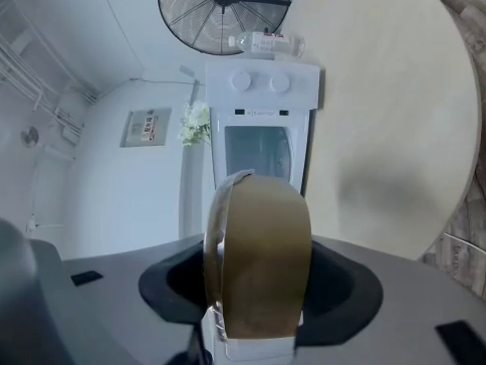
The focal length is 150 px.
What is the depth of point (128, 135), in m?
1.324
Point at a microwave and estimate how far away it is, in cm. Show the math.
Pixel: (261, 118)
Endpoints: (211, 122), (309, 126)
Size in pixels = sqrt((309 - 211)^2 + (126 - 122)^2) = 98 px
Physical size: about 23.6 cm
Distance = focal length * physical size / size in pixels = 150 * 23.6 / 98 = 36.1 cm
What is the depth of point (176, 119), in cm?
140.3
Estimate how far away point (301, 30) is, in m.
0.380
